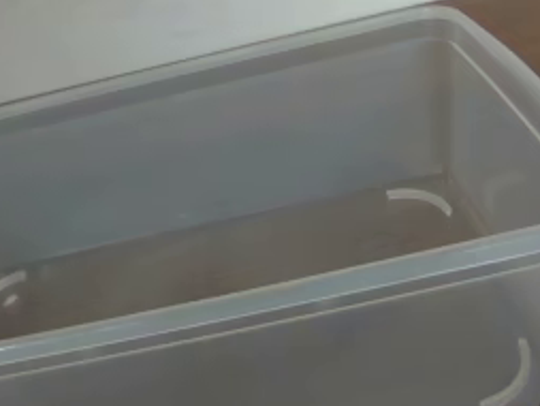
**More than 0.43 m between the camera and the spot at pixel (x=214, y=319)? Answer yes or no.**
no

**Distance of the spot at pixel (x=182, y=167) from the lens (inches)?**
Roughly 15.3 in.

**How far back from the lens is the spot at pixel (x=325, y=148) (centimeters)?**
Maybe 38.9 cm.

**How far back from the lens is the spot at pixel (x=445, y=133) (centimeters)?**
I'd say 38.6 cm.

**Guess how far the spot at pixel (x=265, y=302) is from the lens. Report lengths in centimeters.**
Close to 21.7 cm.

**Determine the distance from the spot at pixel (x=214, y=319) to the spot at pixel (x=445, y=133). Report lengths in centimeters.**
My estimate is 21.6 cm.

